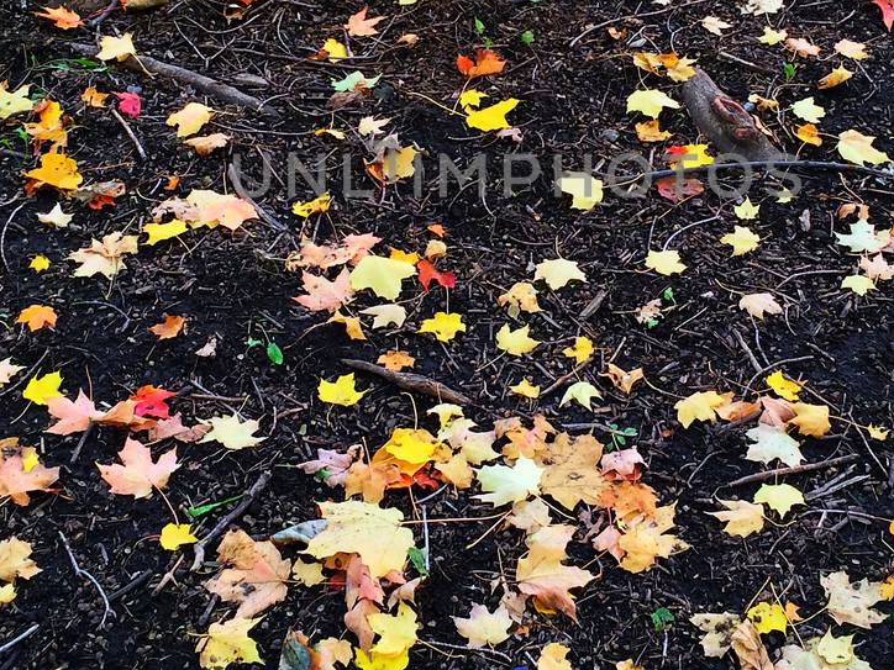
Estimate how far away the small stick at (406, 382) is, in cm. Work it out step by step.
Edges: (341, 362), (471, 401)
Physical size ≈ 32.7 cm
Apparent size = √((471 - 341)² + (401 - 362)²) = 136 px
Focal length ≈ 1210 px
Distance = focal length · physical size / apparent size = 1210 · 32.7 / 136 = 290.9 cm
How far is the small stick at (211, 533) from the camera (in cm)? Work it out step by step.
Edges: (269, 467), (158, 589)
Physical size ≈ 36.0 cm
Apparent size = √((269 - 158)² + (589 - 467)²) = 165 px
Distance = focal length · physical size / apparent size = 1210 · 36.0 / 165 = 264.0 cm
